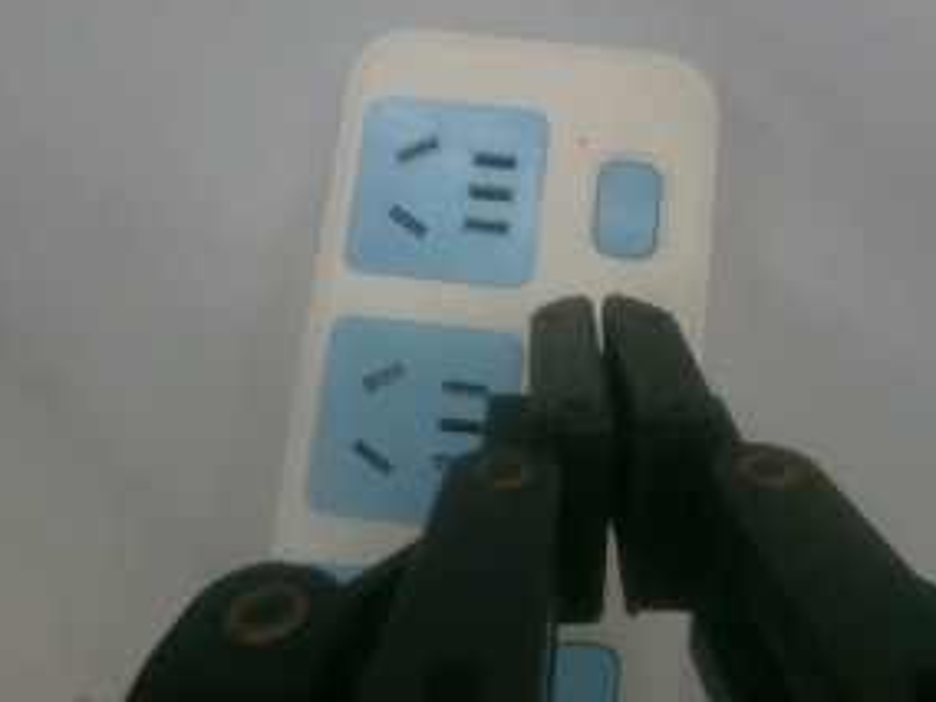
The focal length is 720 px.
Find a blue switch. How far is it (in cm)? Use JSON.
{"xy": [627, 186], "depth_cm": 13.2}
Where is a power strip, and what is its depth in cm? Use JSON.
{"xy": [522, 186], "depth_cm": 13.1}
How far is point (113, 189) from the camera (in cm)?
16.3
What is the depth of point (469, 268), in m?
0.129
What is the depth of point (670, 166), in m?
0.133
